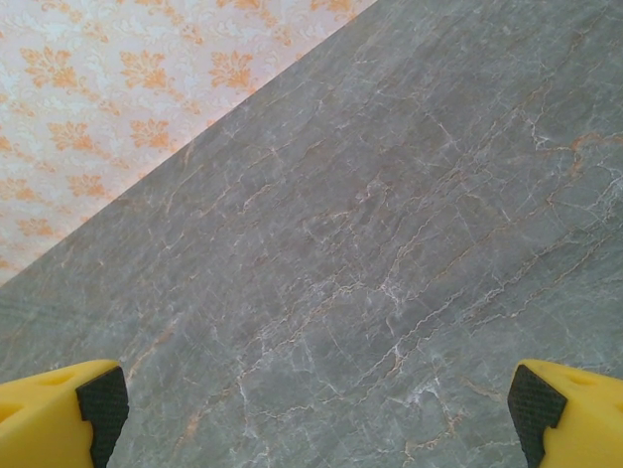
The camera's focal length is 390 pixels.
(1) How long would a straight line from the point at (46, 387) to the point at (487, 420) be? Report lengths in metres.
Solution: Somewhere around 0.217 metres.
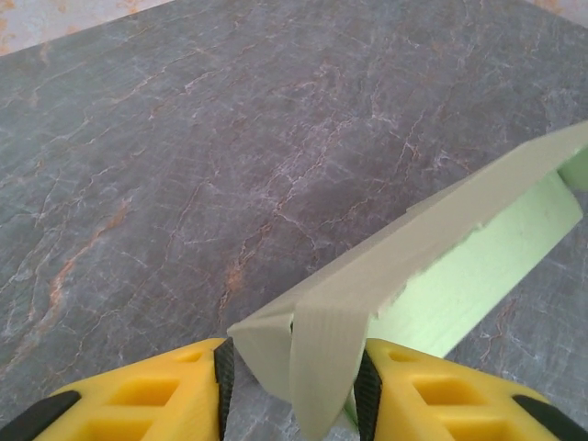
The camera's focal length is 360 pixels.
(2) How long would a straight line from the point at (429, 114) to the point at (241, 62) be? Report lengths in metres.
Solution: Somewhere around 0.199 metres.
